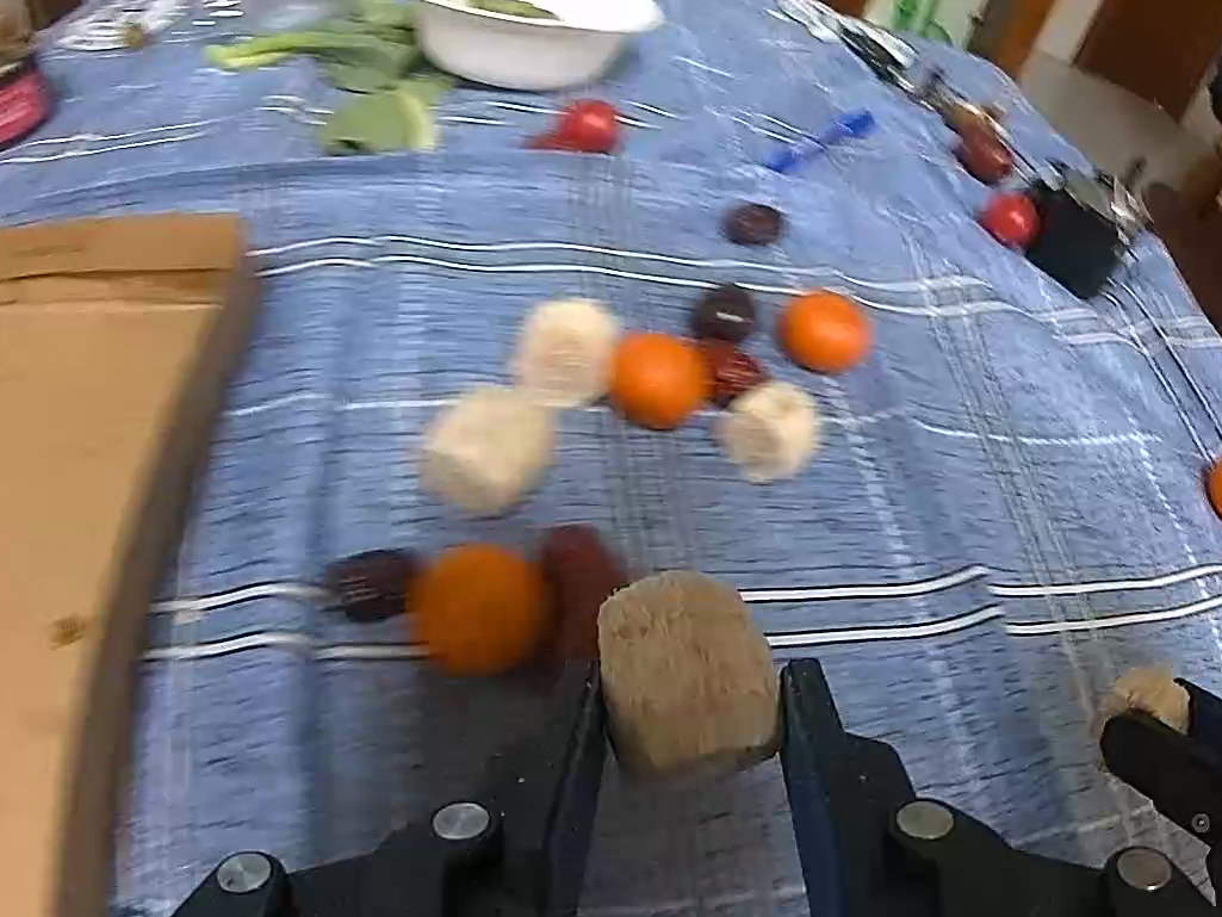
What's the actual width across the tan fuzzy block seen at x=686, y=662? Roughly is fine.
I'd estimate 27 millimetres.
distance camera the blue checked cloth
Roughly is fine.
253 millimetres from the camera.
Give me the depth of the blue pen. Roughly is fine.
Approximately 413 millimetres.
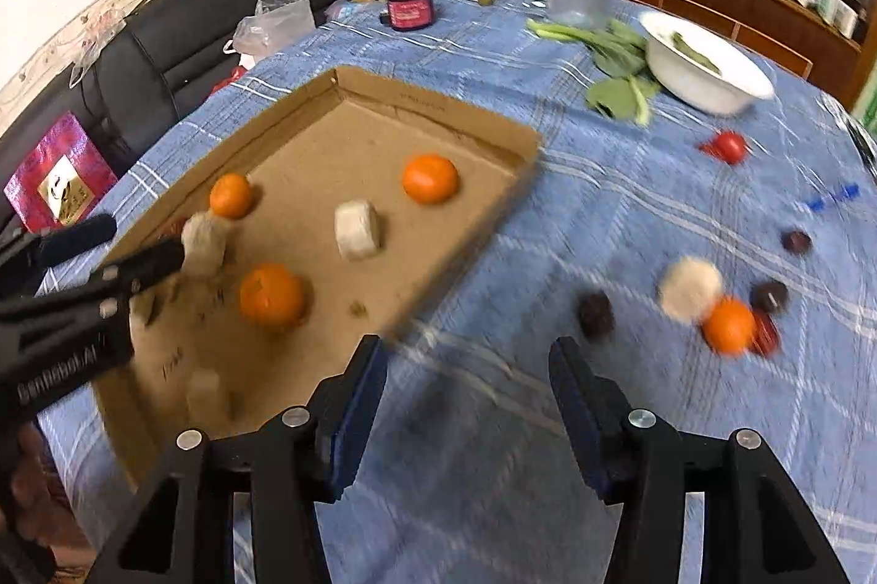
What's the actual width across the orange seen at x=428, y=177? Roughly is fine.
I'd estimate 34 millimetres.
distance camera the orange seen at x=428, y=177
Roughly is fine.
223 millimetres from the camera.
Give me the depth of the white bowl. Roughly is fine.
Approximately 265 millimetres.
